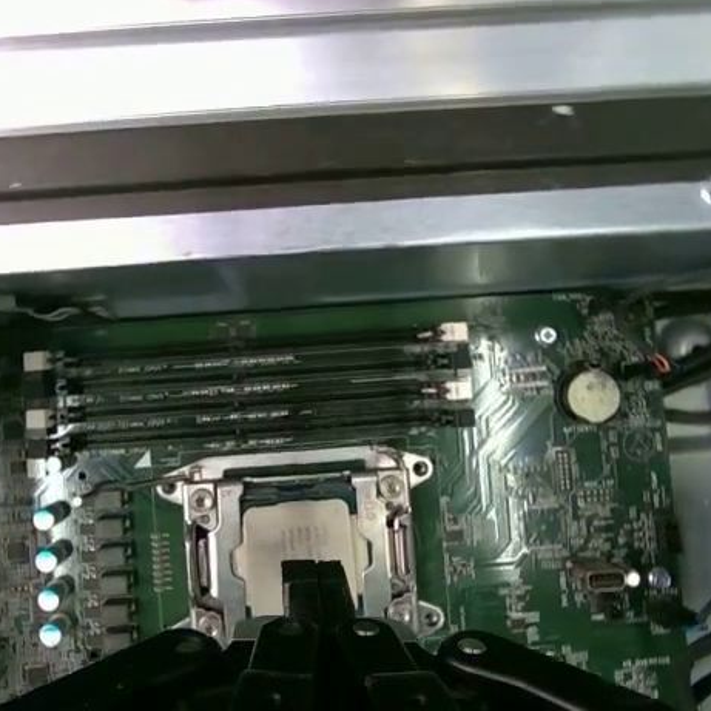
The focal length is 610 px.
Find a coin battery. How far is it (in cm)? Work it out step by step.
Pixel: (589, 392)
Edge pixels: (560, 395), (620, 395)
Size in pixels = 620 - 560 = 60 px
Actual size ≈ 2.2 cm
Depth = focal length × actual size / size in pixels = 610 × 2.2 / 60 = 22.4 cm
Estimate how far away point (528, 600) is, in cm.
22.8
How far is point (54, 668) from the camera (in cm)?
22.5
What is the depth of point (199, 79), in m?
0.260
